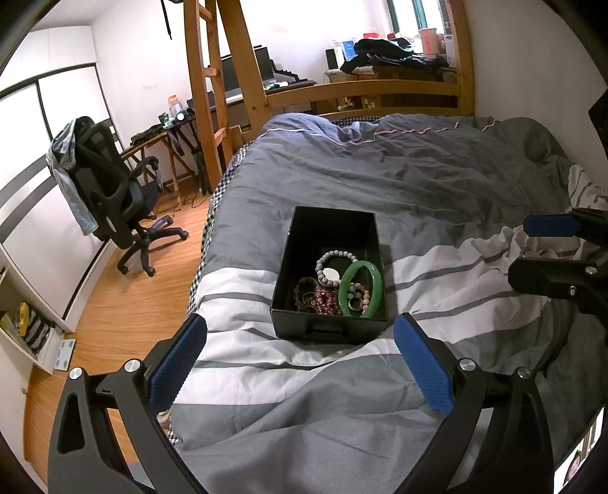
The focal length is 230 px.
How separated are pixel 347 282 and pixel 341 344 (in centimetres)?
8.3

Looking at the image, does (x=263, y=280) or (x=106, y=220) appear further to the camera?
(x=106, y=220)

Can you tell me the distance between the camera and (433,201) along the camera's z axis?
40.7 centimetres

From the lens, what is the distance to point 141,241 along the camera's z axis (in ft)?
4.417

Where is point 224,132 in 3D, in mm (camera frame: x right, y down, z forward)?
(-318, -494, 838)

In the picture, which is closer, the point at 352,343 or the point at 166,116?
the point at 352,343

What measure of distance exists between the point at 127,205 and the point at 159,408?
1.446m

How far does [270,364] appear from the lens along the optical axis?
0.743ft

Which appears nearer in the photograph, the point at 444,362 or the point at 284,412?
the point at 444,362

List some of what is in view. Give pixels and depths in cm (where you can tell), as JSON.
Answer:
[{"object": "black open box", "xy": [302, 236], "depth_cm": 35.8}, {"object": "green bangle", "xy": [344, 283]}, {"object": "small ring", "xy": [356, 303]}, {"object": "black office chair", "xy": [110, 198], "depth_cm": 95.2}, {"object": "grey bead bracelet", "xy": [322, 261]}]

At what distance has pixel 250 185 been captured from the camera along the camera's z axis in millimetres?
466

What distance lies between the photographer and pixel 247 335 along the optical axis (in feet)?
0.817

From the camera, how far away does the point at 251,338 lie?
247 millimetres

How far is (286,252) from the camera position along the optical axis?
27.9 centimetres

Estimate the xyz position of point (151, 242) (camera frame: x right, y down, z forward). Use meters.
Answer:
(-1.071, -0.077, 1.431)

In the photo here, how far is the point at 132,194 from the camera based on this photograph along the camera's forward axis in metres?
1.062

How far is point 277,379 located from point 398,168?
480 millimetres

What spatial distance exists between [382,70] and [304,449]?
50.89 inches
